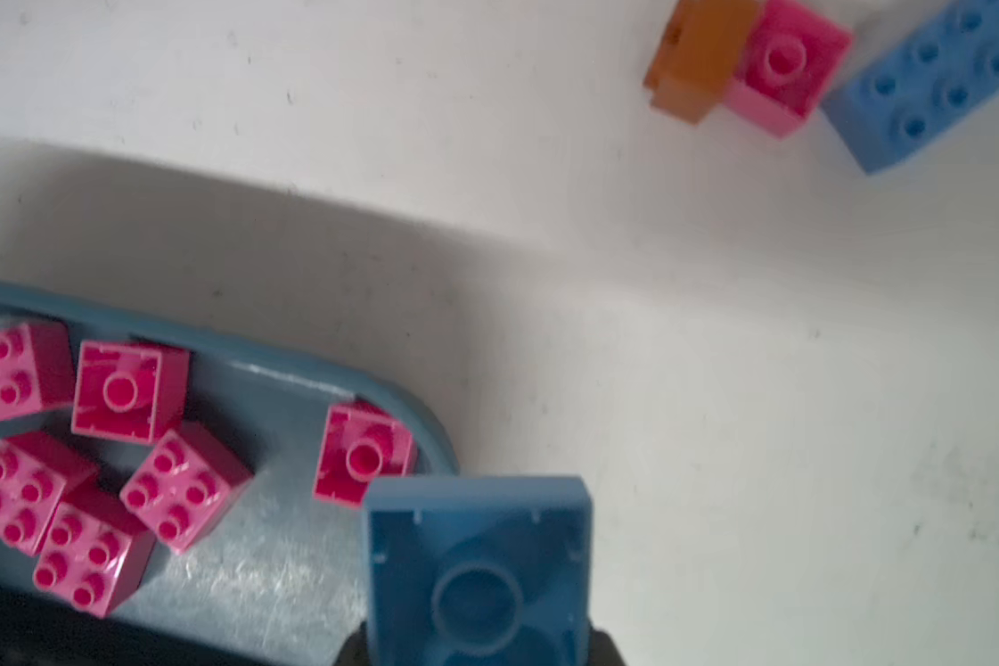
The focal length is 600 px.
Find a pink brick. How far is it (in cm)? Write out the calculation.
Location: (14, 366)
Endpoints: (4, 330), (23, 415)
Apparent size = √((23 − 4)² + (415 − 330)²) = 87 px
Actual size ≈ 3.1 cm
Distance = focal length × actual size ÷ apparent size = 600 × 3.1 ÷ 87 = 21.4 cm
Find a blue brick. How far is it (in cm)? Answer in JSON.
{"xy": [478, 545], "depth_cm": 8.6}
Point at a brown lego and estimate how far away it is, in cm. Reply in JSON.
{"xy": [709, 25], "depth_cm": 19.3}
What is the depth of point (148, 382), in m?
0.224
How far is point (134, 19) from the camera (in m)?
0.244
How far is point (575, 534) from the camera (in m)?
0.086
